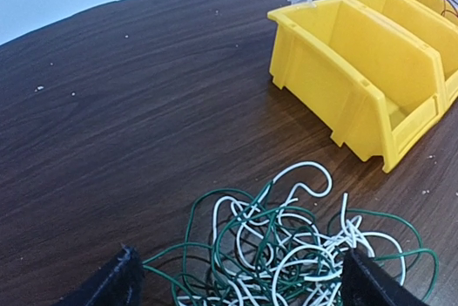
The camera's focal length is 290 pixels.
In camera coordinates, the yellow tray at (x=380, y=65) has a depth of 30.5 cm.
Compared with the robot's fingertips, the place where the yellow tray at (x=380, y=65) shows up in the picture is higher.
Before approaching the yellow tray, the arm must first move 15.8 cm right and 1.1 cm up.
